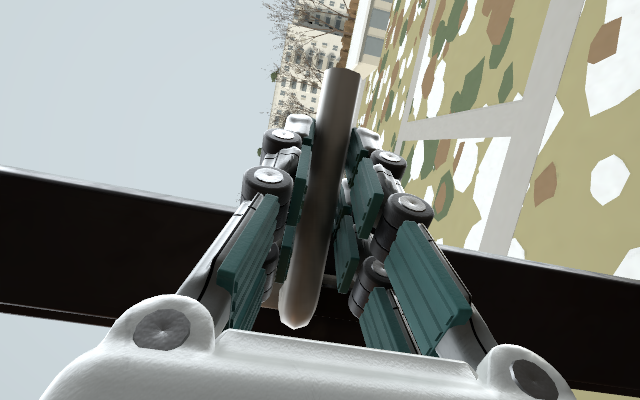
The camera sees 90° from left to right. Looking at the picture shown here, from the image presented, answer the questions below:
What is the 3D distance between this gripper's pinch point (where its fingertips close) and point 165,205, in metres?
0.10

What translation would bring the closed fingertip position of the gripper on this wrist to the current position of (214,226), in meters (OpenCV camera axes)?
(-0.066, 0.023, 0.047)

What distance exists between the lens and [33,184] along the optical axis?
7.22 inches

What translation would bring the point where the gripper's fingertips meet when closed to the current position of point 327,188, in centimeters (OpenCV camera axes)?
(0.2, 0.2, -0.2)

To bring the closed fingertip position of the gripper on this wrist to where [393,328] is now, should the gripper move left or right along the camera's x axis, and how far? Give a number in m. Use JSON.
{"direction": "right", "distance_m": 0.020}

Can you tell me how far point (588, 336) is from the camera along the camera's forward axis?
0.23m

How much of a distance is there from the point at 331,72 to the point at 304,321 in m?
0.12

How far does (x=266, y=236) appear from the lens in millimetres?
86

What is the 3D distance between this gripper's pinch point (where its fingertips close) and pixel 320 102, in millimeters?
38

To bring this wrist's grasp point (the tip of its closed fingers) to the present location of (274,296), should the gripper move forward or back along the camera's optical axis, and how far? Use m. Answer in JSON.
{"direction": "forward", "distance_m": 0.045}

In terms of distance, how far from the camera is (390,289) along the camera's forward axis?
108mm

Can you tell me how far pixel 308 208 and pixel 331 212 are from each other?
0.01 meters

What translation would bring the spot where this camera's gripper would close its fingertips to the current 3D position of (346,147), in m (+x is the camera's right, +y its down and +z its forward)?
(0.011, -0.018, 0.002)

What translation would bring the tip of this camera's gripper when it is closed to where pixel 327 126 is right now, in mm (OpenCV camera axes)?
(2, -26, -3)

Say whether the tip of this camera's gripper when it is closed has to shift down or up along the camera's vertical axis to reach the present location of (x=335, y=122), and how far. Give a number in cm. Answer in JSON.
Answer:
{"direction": "up", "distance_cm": 2.8}

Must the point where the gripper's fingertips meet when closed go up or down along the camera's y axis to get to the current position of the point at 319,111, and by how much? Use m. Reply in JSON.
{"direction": "up", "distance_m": 0.034}

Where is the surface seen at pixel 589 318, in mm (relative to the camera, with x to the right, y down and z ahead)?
(189, 83, 227)

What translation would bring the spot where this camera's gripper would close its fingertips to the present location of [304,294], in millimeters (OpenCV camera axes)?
(-9, 50, 0)

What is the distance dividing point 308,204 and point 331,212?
1.1 cm

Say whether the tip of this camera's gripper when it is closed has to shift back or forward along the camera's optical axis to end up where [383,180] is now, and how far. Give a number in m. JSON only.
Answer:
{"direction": "back", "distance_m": 0.036}
